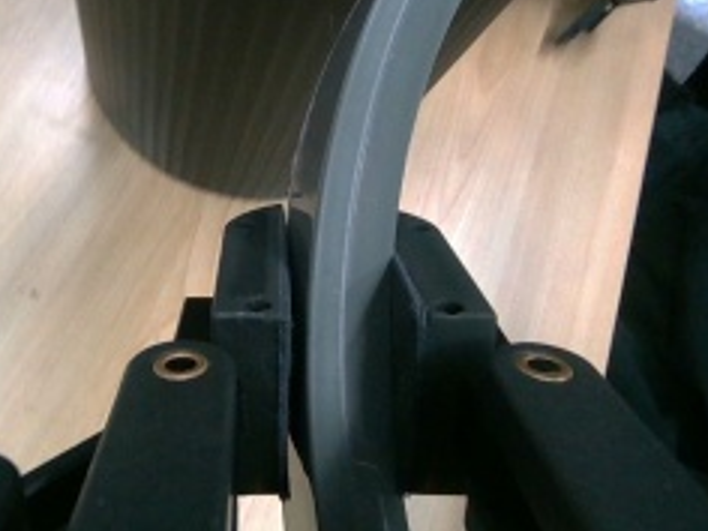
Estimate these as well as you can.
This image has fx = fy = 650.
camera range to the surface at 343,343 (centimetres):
8.4
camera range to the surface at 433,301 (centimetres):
8.0
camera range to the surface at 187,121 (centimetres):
29.7
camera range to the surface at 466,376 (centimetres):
8.0
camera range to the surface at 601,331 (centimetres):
42.1
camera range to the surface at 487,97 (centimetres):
45.3
